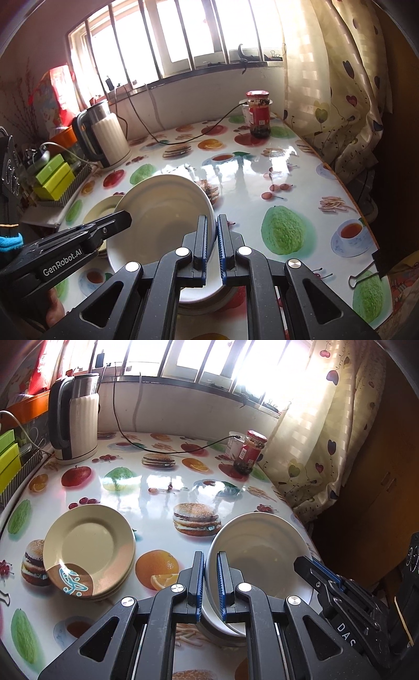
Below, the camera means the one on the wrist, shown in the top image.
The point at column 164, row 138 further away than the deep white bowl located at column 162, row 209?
Yes.
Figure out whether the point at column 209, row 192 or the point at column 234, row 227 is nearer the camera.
Comparing the point at column 234, row 227 with the point at column 209, row 192, the nearer to the camera is the point at column 234, row 227.
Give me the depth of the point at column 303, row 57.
In camera coordinates, the point at column 303, row 57 has a depth of 34.8 centimeters.
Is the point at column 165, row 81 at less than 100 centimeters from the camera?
Yes.
